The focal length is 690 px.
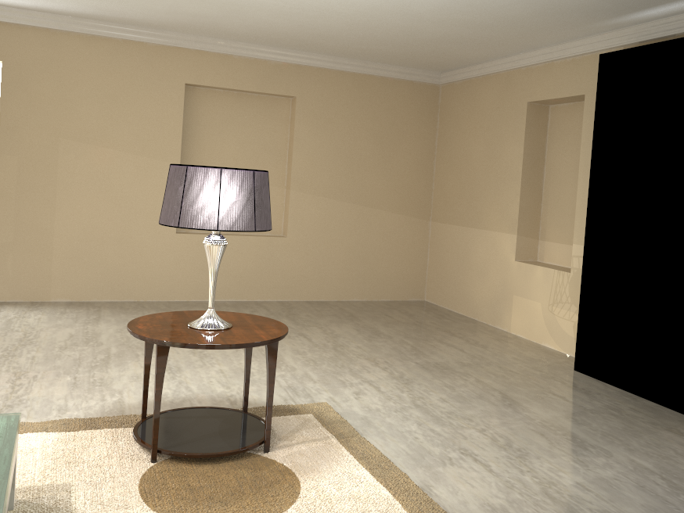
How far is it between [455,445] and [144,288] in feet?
12.4

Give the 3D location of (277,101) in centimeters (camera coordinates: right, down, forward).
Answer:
(-62, -148, 655)

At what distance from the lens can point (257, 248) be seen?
21.4 ft

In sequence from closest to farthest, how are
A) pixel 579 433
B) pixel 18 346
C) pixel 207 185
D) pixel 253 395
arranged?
1. pixel 207 185
2. pixel 579 433
3. pixel 253 395
4. pixel 18 346

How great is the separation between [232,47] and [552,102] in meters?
2.85

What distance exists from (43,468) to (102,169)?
3.70 metres

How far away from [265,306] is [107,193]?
168cm

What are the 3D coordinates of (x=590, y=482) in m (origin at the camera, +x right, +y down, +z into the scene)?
(1.03, 0.93, 2.90)

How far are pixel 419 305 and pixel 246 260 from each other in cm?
177

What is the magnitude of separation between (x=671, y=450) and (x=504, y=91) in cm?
355

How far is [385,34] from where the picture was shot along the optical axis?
5.41 m

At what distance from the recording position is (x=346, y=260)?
6.86 meters

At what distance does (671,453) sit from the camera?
3.29m

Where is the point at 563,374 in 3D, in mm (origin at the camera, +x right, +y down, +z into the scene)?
(1470, 778, 4611)

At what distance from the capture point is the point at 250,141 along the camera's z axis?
6.51 m

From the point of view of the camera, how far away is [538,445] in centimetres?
328

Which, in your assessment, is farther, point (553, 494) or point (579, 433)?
point (579, 433)

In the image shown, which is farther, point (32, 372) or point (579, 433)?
point (32, 372)

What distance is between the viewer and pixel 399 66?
22.2 feet

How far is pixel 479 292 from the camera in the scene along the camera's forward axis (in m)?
6.30

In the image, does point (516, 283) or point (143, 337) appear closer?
point (143, 337)

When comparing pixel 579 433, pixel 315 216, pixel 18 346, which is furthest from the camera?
pixel 315 216

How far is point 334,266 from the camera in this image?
6823mm
